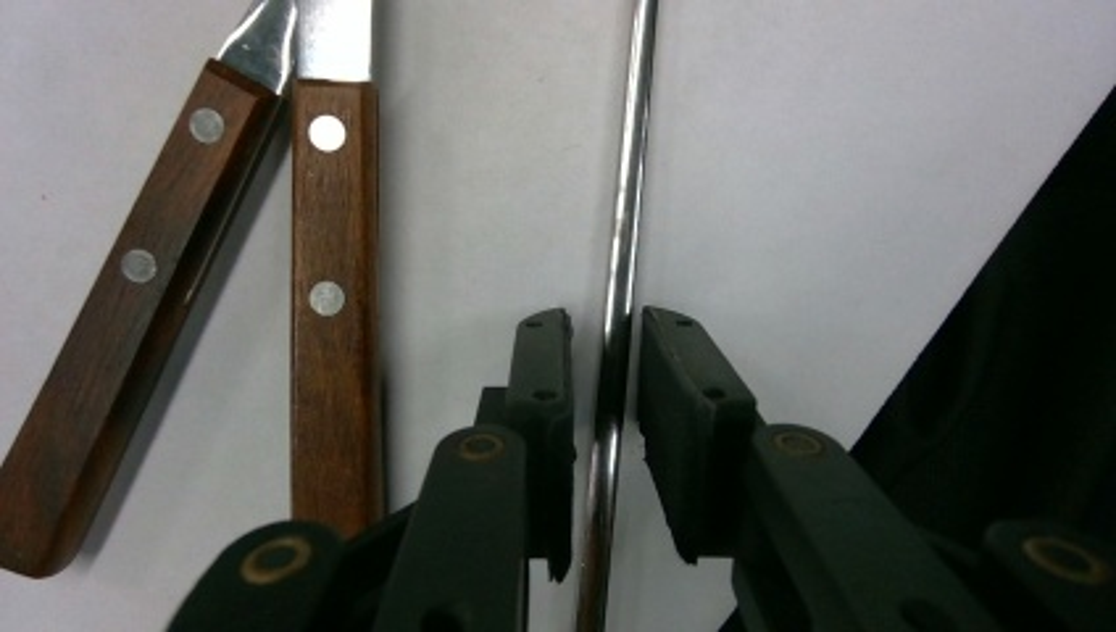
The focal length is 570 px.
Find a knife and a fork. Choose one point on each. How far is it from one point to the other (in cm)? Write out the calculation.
Knife: at (327, 238), depth ≈ 9.8 cm
Fork: at (143, 293), depth ≈ 10.0 cm
Difference in the image plane ≈ 3.5 cm
Depth difference = 10.0 − 9.8 = 0.2 cm
Distance = √(difference in the image plane² + depth difference²) = √(3.5² + 0.2²) = 3.5 cm
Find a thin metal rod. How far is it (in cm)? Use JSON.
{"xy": [627, 198], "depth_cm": 10.7}
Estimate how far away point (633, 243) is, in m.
0.108
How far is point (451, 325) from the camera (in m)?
0.109
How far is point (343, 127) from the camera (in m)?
0.096
